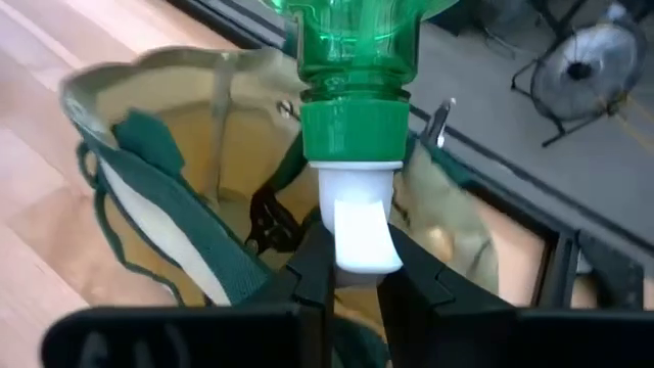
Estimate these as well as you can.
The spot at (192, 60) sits 6.5 in from the camera.
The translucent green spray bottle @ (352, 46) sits 3.5 in from the camera.
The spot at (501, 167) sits 67.1 in from the camera.
